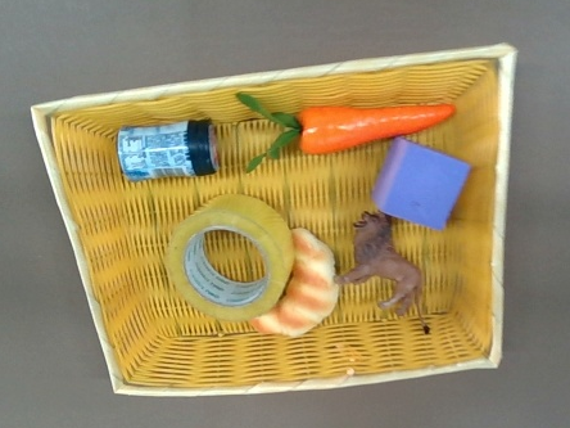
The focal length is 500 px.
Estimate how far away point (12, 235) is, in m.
0.499
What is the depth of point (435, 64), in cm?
39.3
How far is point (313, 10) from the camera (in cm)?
43.4
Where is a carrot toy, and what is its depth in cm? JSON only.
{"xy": [328, 127], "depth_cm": 43.0}
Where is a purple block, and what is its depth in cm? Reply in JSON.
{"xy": [419, 184], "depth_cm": 42.4}
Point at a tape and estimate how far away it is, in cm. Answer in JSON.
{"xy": [222, 297], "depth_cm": 48.1}
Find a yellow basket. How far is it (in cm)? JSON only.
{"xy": [164, 348], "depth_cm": 53.4}
